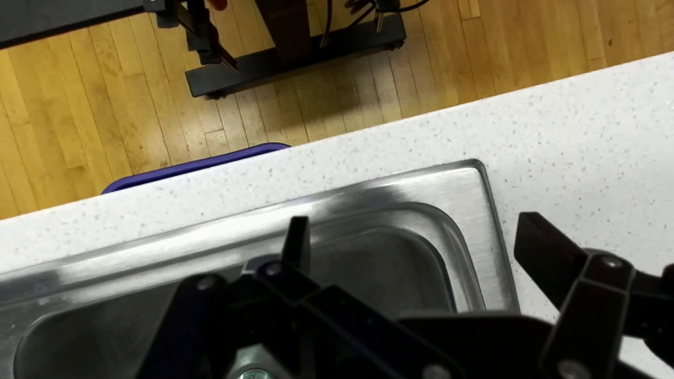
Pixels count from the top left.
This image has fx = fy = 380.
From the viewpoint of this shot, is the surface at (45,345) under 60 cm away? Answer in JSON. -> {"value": true}
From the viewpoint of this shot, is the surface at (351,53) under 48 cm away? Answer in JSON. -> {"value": false}
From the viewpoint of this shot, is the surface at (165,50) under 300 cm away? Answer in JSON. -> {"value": true}
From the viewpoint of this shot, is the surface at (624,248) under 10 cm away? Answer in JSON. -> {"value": false}
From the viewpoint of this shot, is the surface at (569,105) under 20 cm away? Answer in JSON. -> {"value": false}
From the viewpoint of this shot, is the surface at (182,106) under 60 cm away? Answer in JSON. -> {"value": false}
